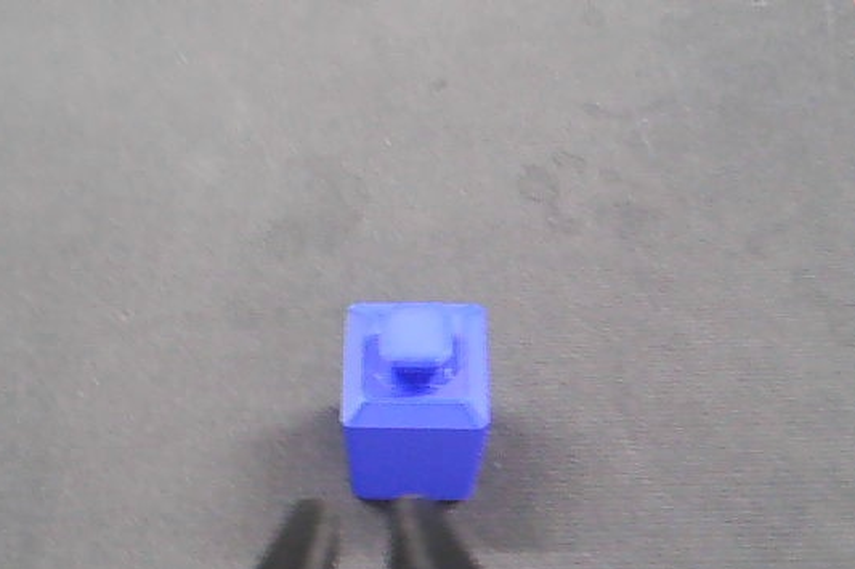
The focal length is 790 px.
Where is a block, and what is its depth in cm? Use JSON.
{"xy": [417, 372], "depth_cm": 24.0}
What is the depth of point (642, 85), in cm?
41.0
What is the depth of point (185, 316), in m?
0.347
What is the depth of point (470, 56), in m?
0.424
